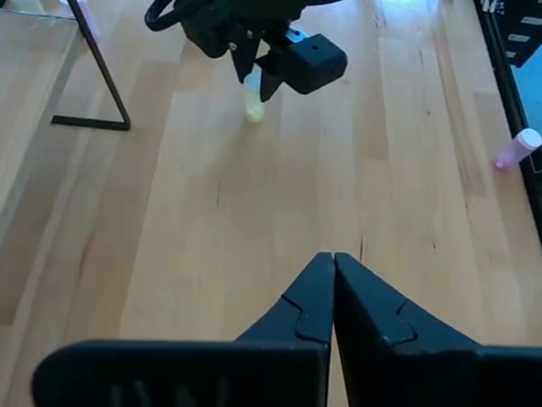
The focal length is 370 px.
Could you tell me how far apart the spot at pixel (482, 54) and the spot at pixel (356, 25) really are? 0.212 meters
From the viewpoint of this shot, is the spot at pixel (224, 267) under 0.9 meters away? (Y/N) Y
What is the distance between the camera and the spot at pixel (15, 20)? 0.313 meters
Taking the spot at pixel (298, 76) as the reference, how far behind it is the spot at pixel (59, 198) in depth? 0.092 meters
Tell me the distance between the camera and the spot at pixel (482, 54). 0.565 meters
